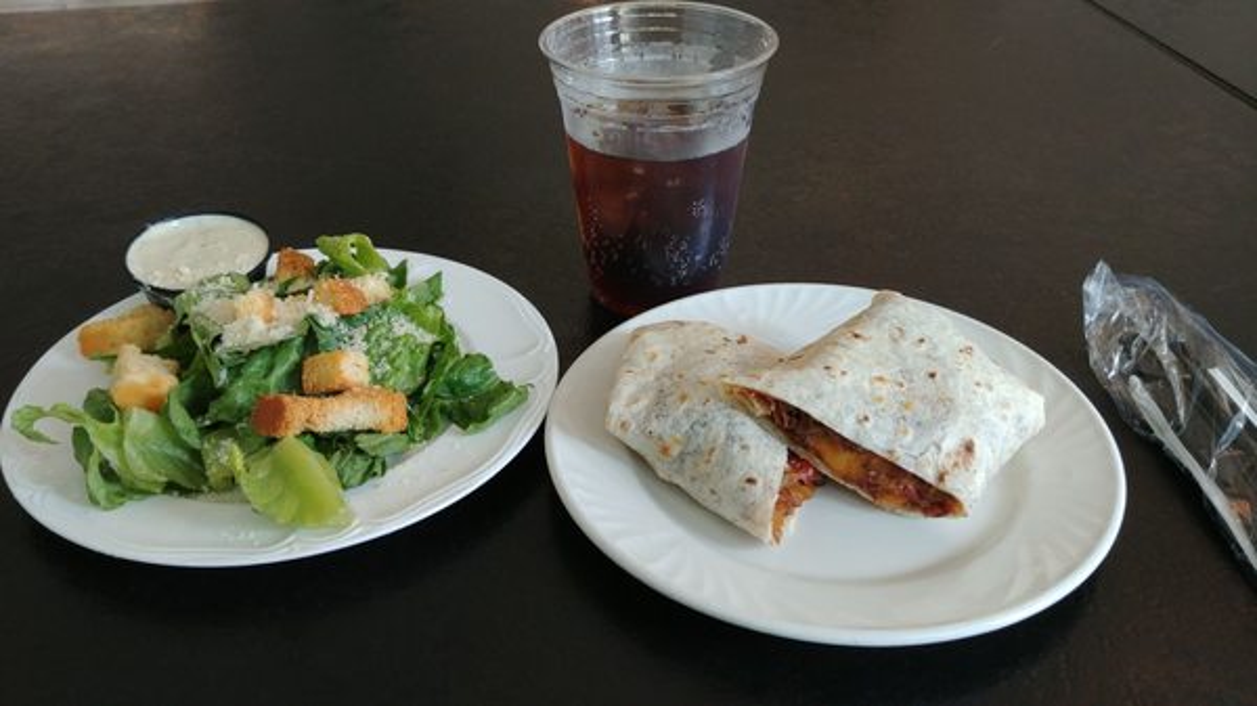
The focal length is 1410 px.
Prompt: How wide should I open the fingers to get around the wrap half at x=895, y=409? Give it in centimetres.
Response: 8.4cm.

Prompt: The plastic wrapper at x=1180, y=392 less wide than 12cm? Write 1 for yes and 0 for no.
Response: 1

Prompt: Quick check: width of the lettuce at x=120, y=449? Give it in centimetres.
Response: 4.1cm.

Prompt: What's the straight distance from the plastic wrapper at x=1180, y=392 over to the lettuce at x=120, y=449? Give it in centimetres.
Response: 45.0cm.

